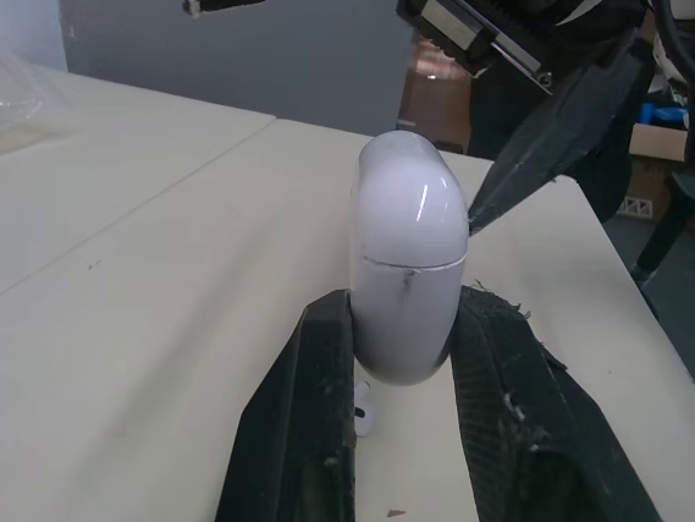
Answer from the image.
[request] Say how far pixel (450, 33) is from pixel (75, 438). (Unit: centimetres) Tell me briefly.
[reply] From pixel (450, 33) to pixel (75, 438) it is 20.3 centimetres.
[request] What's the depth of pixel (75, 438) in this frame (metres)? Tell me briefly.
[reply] Looking through the camera, pixel (75, 438) is about 0.193 metres away.
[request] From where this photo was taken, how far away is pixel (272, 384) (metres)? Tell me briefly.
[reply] Pixel (272, 384) has a depth from the camera of 0.069 metres.
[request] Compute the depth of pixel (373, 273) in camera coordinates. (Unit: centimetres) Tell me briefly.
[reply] The estimated depth of pixel (373, 273) from the camera is 7.7 centimetres.
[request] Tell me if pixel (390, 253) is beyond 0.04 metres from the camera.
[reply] Yes.
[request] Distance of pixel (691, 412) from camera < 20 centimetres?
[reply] No.
